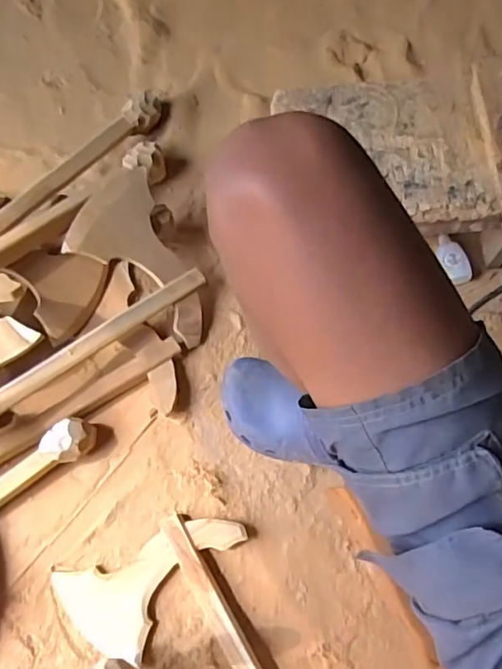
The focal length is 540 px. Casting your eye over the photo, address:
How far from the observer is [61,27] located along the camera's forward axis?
0.964 meters

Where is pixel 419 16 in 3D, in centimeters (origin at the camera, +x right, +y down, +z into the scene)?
(30.2, -56.2, 101.5)

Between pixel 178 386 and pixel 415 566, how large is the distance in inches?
17.19

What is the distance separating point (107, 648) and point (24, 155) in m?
0.723

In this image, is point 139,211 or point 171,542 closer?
point 171,542

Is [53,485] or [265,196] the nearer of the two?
[265,196]

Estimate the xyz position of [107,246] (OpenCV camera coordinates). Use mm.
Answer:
(-188, -112, 731)

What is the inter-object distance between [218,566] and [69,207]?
53.6 centimetres

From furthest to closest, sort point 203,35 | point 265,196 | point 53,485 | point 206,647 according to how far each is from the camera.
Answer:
point 203,35
point 53,485
point 206,647
point 265,196

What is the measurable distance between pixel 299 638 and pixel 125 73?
908mm

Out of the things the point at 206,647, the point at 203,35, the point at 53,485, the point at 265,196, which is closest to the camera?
the point at 265,196

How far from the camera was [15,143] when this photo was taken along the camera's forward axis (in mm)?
897

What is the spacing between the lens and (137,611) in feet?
2.148

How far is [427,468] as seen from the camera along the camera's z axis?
0.335 m

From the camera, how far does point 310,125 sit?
1.050ft

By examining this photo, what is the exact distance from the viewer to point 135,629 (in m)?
0.646

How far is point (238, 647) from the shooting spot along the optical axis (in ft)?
2.050

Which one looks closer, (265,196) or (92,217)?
(265,196)

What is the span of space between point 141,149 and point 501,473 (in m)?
0.695

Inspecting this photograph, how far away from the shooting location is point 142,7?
95.5 centimetres

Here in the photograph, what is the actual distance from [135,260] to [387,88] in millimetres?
400

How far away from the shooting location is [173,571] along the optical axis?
2.216 feet

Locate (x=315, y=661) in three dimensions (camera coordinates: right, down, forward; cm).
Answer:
(8.0, 40.6, 63.8)
